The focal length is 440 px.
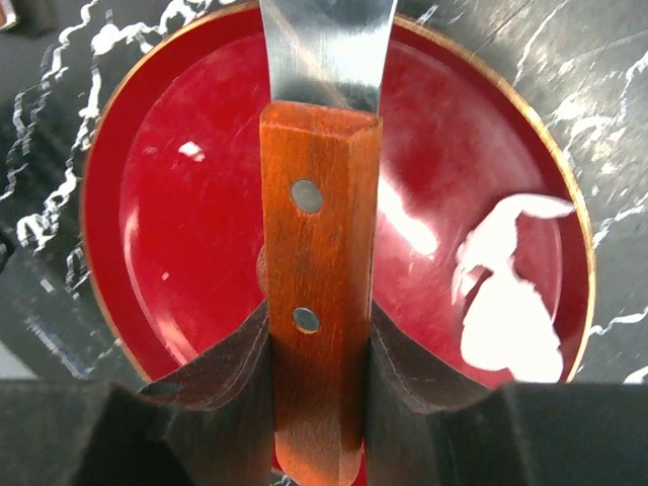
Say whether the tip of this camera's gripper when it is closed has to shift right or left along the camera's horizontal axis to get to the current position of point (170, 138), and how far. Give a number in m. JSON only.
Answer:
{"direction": "left", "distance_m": 0.086}

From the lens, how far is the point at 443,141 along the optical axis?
221 mm

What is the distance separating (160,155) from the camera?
0.274 m

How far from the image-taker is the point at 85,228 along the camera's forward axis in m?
0.285

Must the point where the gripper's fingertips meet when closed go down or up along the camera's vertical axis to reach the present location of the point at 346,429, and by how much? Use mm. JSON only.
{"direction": "down", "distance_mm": 27}

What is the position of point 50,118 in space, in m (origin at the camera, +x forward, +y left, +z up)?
(0.295, 0.185, 0.084)

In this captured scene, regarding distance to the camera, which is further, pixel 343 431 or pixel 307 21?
pixel 343 431

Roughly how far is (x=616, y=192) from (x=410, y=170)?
0.098m

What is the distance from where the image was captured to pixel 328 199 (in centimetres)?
8.1

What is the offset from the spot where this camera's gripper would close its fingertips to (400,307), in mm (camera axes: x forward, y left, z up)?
(113, -53, -19)

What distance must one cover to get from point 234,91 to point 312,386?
0.189 meters

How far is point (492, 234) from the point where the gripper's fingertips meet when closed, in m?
0.120

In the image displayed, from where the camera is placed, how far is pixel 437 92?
0.214 meters

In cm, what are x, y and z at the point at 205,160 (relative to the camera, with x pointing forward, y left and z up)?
(26.5, 7.2, 5.0)

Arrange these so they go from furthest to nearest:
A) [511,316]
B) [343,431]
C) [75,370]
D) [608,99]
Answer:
[75,370]
[511,316]
[608,99]
[343,431]

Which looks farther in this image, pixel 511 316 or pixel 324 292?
pixel 511 316

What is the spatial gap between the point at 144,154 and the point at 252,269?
0.327 feet

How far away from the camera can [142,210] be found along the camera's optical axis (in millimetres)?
293

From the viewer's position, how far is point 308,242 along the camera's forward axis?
0.087 meters

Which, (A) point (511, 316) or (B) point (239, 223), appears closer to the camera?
(A) point (511, 316)

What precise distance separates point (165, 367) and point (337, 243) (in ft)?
0.942

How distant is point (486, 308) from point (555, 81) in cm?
11.6

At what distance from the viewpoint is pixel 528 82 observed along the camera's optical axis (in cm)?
20.3

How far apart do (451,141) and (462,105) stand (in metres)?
0.018

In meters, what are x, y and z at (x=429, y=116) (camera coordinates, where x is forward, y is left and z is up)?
(0.219, -0.053, 0.063)

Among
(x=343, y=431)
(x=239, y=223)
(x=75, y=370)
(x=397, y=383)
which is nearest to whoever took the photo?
(x=397, y=383)

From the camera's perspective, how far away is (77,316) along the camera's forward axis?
363 mm
